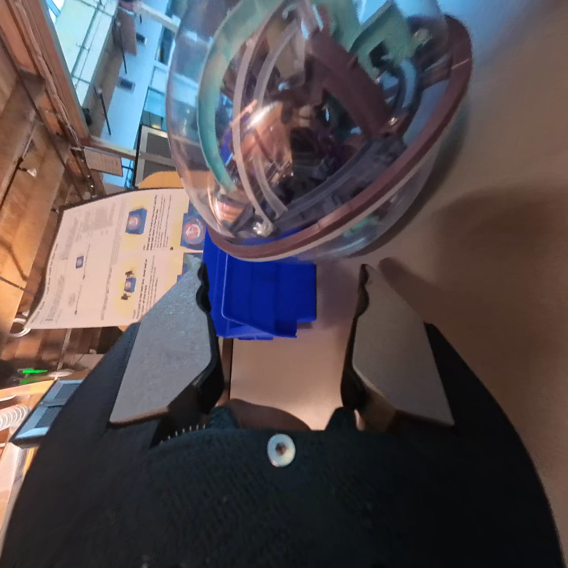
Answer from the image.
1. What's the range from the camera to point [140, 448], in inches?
Roughly 2.1 inches from the viewpoint.
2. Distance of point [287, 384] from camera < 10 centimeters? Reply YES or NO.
NO
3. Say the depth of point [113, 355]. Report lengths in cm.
Somewhere near 7.5 centimeters.
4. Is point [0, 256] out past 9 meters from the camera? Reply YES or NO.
NO
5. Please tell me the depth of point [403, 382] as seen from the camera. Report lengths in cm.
The camera is 6.7 centimeters from point [403, 382].
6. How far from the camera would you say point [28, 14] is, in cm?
312.6 centimeters.
